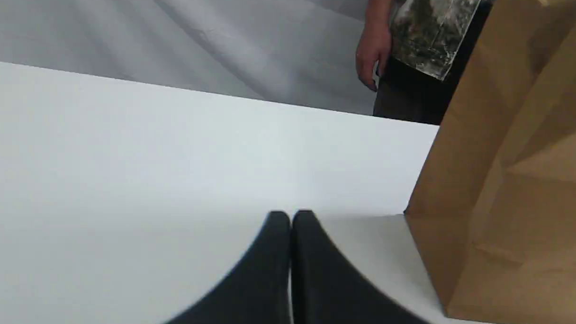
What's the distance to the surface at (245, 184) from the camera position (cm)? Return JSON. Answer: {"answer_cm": 46.7}
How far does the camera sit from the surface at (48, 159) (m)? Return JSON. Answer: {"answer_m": 0.425}
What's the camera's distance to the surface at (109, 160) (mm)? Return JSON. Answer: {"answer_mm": 443}
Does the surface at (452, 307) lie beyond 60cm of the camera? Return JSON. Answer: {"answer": false}
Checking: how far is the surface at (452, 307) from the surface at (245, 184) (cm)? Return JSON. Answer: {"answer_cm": 23.1}
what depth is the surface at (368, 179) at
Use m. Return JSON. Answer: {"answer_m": 0.530}
